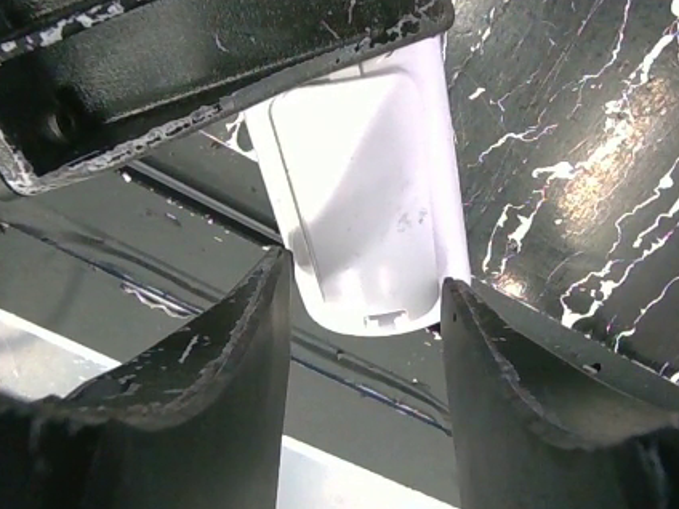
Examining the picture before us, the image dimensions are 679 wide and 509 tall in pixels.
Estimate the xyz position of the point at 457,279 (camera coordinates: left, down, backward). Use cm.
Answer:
(-2.7, 0.5, -14.1)

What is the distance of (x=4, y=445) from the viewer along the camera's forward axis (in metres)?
0.035

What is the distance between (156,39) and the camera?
110 mm

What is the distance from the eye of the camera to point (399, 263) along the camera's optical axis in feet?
0.478

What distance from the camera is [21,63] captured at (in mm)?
108

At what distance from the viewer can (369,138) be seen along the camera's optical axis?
12.8 centimetres

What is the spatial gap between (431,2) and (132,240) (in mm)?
294

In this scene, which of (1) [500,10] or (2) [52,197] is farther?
(2) [52,197]

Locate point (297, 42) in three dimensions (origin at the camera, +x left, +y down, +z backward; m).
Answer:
(0.007, -0.038, -0.110)

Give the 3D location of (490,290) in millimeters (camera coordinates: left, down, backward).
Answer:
(-89, 21, -365)

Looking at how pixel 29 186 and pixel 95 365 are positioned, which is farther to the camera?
pixel 95 365

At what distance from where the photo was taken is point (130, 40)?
0.110 meters

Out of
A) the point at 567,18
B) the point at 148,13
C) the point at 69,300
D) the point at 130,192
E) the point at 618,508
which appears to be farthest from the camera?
the point at 69,300

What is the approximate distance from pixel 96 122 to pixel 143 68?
0.014 metres

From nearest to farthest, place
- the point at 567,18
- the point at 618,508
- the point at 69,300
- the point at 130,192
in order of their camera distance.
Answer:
the point at 618,508
the point at 567,18
the point at 130,192
the point at 69,300

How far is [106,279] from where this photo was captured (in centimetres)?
37.6

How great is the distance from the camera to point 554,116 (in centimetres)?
31.0

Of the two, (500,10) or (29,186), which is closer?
(29,186)

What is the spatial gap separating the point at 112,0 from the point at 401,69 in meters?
0.053

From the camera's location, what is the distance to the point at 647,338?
371 mm

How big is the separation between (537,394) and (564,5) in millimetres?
257

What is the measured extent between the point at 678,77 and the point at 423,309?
0.227 meters

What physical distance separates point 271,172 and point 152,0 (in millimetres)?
46
